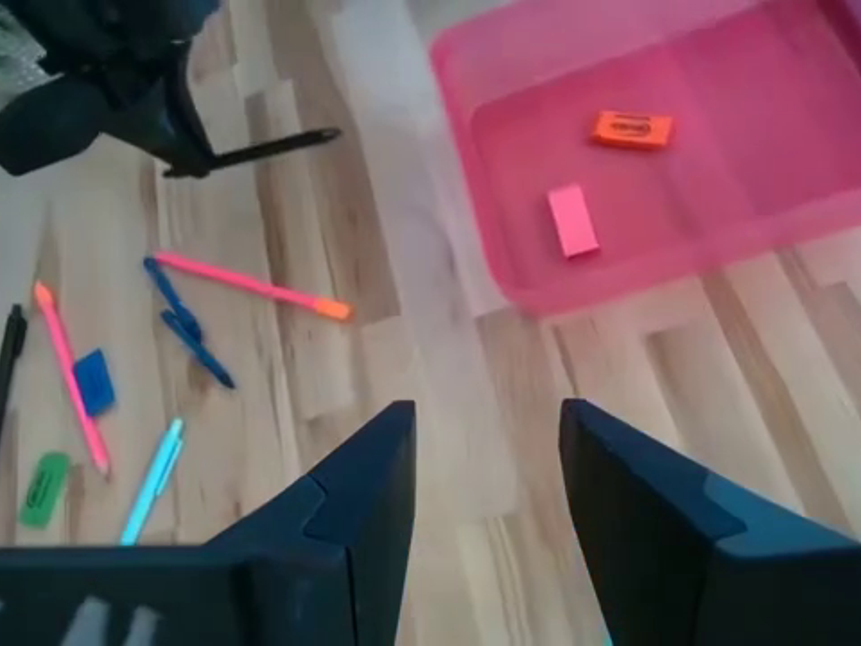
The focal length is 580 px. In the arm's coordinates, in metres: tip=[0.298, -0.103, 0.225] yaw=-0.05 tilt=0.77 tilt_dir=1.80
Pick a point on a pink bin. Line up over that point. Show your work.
Pink bin: at (829, 96)
Spot straight below the gripper: (569, 507)
Error right in the image ≈ 0.176 m
Error up in the image ≈ 0.240 m
Image right, in the arm's axes = (cos(yaw), sin(yaw)) = (cos(-0.05), sin(-0.05)) = (0.999, -0.050)
Image up, in the arm's axes = (-sin(yaw), cos(yaw)) = (0.050, 0.999)
Move = error right × image right + error up × image up = 0.176 × (0.999, -0.050) + 0.240 × (0.050, 0.999) = (0.188, 0.231) m
New position = tip + move = (0.298, -0.103) + (0.188, 0.231) = (0.486, 0.128) m
Length of the move = √(0.188² + 0.231²) = 0.298 m
Lined up before the move (within 0.02 m)? 0.298 ≥ 0.02, so no
